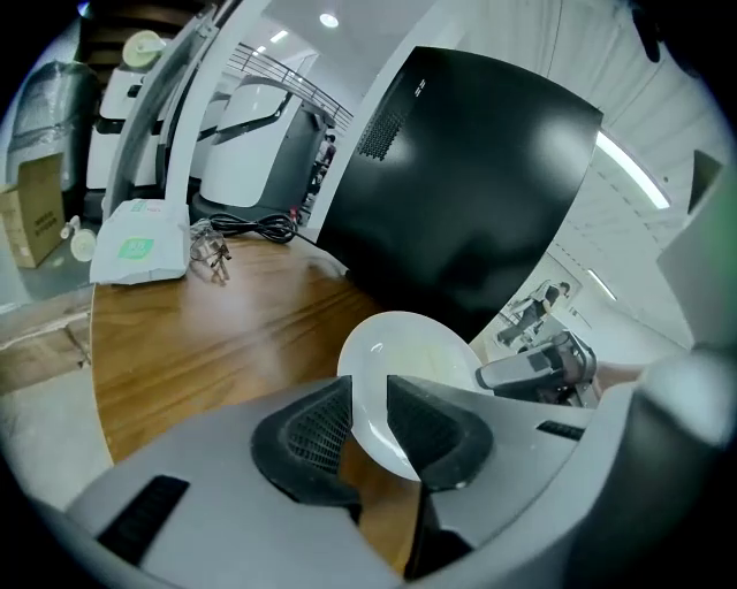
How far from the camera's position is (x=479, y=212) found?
23.4 cm

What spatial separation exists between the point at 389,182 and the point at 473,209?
158 mm

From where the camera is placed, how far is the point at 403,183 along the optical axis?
0.279 metres

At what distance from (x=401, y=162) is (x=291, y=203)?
1532mm

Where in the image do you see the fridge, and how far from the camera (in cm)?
(472, 196), 23.3 cm

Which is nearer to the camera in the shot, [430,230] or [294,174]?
[430,230]

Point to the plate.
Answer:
(409, 361)

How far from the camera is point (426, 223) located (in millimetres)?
279

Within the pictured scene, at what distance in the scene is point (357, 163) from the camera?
1.012 feet

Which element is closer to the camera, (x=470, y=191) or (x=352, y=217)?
(x=470, y=191)

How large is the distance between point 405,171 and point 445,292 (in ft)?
0.750

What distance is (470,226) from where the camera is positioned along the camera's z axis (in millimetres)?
246

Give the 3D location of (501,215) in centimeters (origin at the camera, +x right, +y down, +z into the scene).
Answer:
(20.3, -12.3, 21.9)

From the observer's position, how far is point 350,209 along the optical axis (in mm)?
340

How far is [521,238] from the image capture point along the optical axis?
21.2 cm

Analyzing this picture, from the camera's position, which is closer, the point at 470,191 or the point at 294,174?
the point at 470,191

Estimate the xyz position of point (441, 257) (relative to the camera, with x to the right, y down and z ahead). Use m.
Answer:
(0.120, -0.064, 0.280)

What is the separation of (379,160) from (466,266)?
25.7 centimetres

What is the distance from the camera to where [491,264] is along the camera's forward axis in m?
0.243
